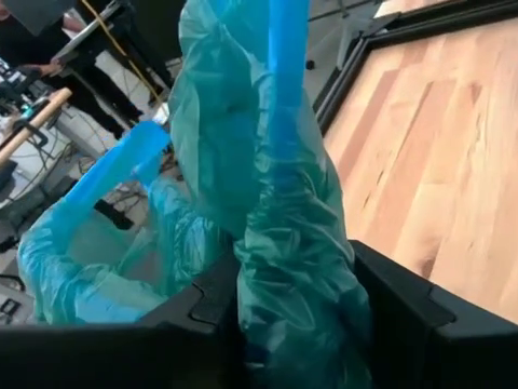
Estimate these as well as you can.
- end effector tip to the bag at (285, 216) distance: 33 mm
